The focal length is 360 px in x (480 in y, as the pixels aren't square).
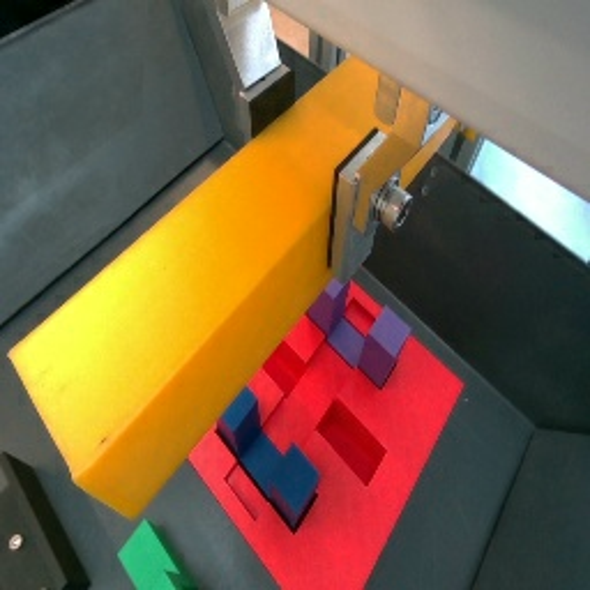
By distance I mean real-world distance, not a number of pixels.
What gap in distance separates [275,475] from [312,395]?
10.6 centimetres

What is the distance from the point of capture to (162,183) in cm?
54.6

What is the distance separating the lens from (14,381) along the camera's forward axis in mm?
419

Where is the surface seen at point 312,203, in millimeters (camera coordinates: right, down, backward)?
(8, -24, -128)

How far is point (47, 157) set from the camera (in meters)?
0.466

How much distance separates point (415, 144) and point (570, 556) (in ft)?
1.166

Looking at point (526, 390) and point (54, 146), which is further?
point (54, 146)

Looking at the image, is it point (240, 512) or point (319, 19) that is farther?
point (240, 512)

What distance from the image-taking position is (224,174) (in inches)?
5.27

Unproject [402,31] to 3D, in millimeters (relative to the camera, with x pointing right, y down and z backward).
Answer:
(21, -37, -67)

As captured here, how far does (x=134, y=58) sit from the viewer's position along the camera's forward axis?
518 mm

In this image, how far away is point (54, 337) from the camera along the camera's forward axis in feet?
0.332

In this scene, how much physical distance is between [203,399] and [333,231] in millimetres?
65

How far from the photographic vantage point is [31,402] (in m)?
0.410

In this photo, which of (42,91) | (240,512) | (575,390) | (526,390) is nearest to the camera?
(240,512)

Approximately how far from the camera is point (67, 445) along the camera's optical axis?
0.288 ft

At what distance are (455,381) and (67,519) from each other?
0.412 m

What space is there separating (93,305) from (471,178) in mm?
347

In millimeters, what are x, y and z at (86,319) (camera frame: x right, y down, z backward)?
(-59, 5, -104)

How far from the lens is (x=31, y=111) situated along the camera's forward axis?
0.455 m

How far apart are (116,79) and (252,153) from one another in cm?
47.2

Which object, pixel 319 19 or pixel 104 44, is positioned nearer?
pixel 319 19

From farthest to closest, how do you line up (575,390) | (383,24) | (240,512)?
(575,390) → (240,512) → (383,24)
